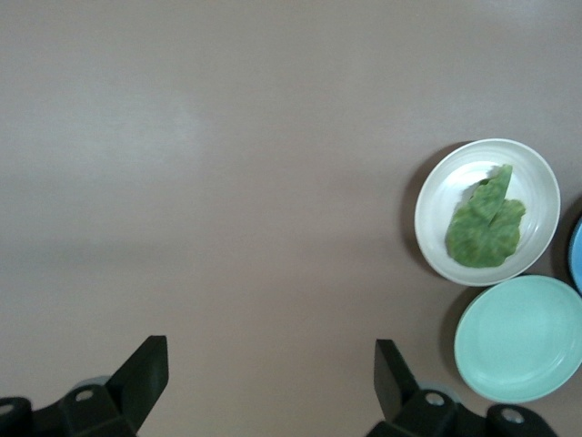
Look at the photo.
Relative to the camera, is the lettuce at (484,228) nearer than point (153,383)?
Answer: no
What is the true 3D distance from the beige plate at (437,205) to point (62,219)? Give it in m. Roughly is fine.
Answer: approximately 0.51 m
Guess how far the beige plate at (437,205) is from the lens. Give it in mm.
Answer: approximately 482 mm
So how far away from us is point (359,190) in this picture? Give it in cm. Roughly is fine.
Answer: approximately 48 cm
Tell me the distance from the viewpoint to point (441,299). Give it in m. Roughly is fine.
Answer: approximately 0.52 m
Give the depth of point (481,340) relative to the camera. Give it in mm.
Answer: approximately 527 mm
